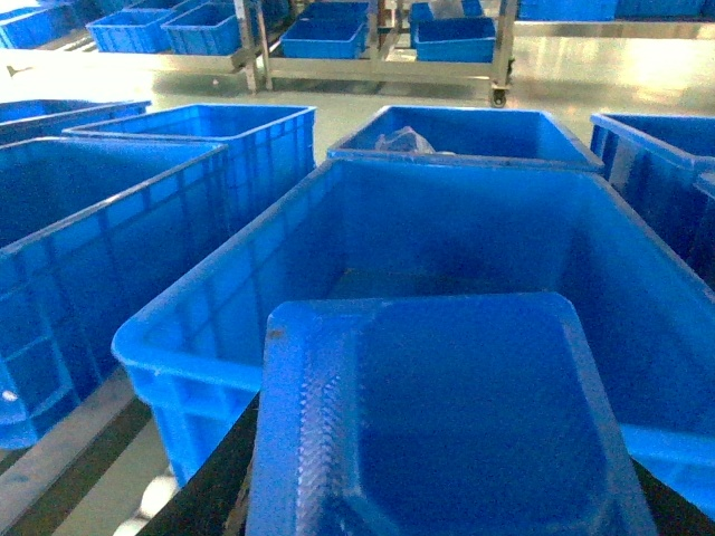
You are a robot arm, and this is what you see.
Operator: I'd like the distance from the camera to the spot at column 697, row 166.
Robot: About 50.8 cm
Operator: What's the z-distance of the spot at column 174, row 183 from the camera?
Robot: About 51.5 cm
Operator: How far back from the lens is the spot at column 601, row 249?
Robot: About 42.9 cm
